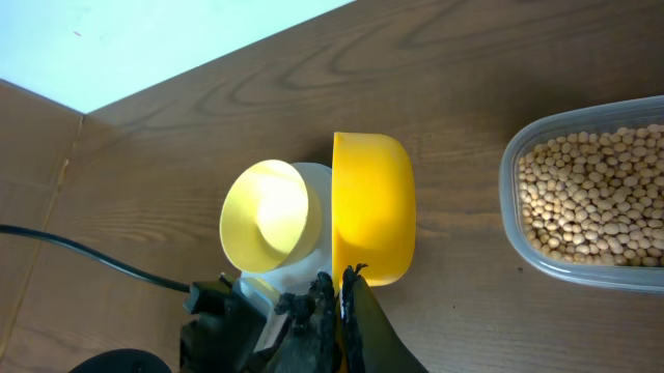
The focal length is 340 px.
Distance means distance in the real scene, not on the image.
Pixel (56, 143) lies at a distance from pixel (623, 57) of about 112 cm.
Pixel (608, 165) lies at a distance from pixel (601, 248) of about 6 cm.
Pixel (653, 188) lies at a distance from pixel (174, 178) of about 61 cm.
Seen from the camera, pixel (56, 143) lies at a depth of 86 cm.
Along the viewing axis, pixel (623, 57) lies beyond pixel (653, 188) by 7 cm.
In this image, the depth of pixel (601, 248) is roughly 22 cm.
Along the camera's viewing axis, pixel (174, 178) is 59 cm out.
